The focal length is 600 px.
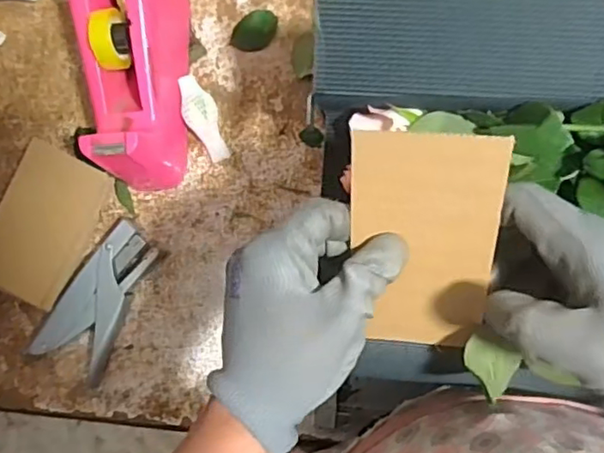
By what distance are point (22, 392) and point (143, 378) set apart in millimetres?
113

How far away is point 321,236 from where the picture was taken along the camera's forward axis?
12.56 inches

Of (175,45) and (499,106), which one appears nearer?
(499,106)

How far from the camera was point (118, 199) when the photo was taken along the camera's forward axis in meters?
0.57

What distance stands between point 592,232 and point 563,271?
0.90 inches

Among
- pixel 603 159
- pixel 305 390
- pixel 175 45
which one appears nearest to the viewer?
pixel 305 390

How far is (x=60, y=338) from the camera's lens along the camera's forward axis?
1.825 feet

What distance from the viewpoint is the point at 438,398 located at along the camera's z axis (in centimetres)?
40.6

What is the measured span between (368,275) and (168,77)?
31.7 centimetres

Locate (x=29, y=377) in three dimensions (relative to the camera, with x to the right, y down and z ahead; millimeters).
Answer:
(-260, 144, 575)

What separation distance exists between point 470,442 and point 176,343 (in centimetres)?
31.4

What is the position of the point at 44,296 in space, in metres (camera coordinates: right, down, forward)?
(-0.240, 0.065, 0.561)

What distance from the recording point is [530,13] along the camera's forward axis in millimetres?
354

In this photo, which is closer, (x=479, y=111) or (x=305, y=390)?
(x=305, y=390)

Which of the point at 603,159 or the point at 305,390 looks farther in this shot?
the point at 603,159

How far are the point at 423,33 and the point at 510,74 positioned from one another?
0.06m

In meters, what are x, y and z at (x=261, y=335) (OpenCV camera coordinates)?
(-0.020, 0.054, 0.296)

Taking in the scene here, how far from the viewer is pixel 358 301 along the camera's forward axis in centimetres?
30.9

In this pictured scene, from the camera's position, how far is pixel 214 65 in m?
0.57

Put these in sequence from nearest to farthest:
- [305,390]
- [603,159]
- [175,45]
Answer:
[305,390] → [603,159] → [175,45]

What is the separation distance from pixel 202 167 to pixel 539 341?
377mm

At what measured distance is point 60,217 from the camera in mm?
560

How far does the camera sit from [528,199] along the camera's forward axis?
29.3cm
